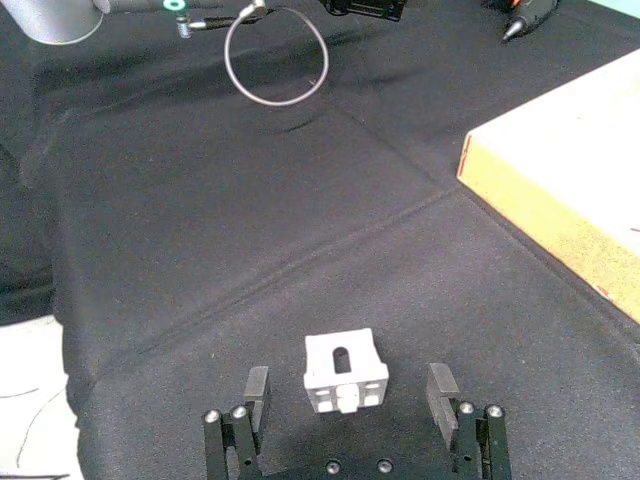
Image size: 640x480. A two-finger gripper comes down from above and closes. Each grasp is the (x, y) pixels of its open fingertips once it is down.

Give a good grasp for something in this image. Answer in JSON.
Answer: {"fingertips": [[267, 408], [423, 385]]}

